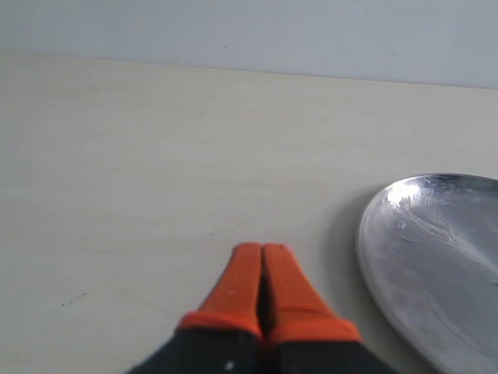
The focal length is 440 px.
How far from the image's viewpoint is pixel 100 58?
0.626m

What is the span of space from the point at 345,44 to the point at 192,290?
0.438 metres

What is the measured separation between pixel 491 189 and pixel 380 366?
0.414 metres

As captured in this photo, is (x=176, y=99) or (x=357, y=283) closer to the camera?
(x=357, y=283)

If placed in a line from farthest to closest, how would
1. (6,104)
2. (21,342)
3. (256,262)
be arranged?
(6,104) > (21,342) > (256,262)

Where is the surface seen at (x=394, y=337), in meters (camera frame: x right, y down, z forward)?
(0.096, 0.099, 0.297)

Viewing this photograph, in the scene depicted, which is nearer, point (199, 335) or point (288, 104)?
point (199, 335)

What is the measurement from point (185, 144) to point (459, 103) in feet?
1.289

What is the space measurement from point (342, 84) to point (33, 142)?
0.408m

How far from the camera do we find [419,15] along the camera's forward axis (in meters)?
0.583

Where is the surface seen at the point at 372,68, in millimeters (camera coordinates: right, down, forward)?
(182, -174, 636)

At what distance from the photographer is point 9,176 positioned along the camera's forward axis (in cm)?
40.3

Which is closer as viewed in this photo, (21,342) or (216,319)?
(216,319)

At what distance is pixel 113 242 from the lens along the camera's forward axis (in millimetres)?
348

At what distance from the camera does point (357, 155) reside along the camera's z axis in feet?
1.563

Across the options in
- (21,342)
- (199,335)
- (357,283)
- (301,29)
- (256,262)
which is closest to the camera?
(199,335)

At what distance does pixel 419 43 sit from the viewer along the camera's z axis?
0.610 meters

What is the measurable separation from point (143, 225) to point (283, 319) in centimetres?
29.8

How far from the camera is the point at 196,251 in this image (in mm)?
346

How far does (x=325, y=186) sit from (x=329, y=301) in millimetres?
136

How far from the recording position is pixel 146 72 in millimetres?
607

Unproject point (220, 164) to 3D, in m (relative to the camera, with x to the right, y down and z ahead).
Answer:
(-0.029, -0.022, 0.442)

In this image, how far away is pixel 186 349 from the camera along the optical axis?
71 millimetres
